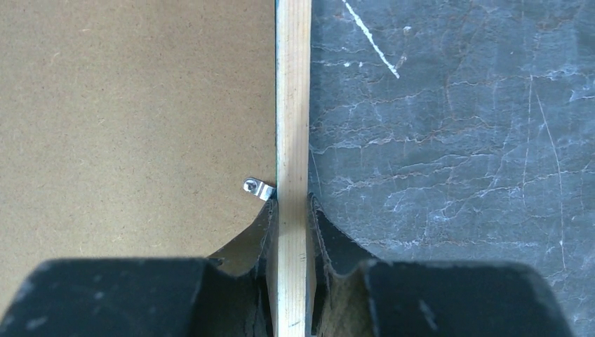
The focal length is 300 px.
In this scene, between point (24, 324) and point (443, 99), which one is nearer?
point (24, 324)

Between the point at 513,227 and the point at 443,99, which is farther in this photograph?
the point at 513,227

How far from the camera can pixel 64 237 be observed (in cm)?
14.6

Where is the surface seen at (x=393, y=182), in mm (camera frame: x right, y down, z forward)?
(54, 7, 168)

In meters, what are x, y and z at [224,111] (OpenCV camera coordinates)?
(-0.033, -0.027, 0.141)

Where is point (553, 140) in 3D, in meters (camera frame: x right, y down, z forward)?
(0.147, -0.017, 0.172)

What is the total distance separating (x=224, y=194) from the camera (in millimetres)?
149

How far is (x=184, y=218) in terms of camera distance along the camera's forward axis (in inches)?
5.91

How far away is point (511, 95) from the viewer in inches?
6.43

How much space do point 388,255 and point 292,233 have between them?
62 mm

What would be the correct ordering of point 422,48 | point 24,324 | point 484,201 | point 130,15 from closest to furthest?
point 24,324, point 130,15, point 422,48, point 484,201

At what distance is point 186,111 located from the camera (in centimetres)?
14.0

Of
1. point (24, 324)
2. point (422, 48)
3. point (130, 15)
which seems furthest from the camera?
point (422, 48)

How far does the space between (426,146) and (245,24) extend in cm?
11.1

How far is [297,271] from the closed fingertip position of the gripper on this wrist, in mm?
40

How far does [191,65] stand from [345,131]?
0.08m

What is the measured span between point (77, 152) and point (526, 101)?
23.1 cm

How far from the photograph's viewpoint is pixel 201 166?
5.72 inches

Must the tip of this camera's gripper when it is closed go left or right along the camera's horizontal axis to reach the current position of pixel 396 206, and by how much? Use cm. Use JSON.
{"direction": "right", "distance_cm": 5.8}

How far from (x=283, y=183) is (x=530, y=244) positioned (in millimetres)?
160

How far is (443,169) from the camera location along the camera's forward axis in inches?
6.64

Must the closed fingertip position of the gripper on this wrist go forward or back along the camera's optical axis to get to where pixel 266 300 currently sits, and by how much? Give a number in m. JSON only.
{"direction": "back", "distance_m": 0.078}

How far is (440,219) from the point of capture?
175mm

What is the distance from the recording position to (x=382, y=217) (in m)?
0.17

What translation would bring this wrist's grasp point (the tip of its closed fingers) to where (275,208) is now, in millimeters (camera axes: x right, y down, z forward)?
(-7, -1, -22)

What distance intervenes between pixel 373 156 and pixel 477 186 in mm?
65

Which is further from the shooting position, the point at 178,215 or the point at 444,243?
the point at 444,243
